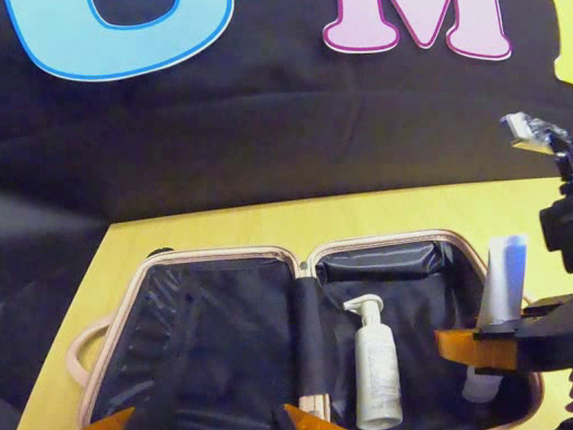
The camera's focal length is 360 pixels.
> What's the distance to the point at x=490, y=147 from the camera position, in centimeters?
I'd estimate 64.4 cm.
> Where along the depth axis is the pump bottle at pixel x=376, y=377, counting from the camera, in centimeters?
Roughly 32.8 cm.
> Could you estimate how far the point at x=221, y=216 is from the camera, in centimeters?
Its depth is about 70.1 cm.
